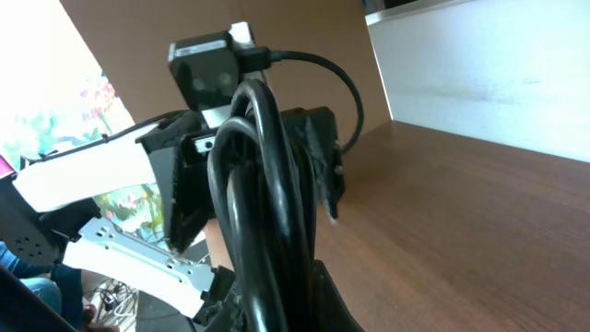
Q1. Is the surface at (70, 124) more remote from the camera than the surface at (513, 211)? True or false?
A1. true

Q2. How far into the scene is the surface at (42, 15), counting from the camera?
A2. 186 cm

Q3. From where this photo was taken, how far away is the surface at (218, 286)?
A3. 45 cm

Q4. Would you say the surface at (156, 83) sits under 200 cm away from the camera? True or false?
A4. true

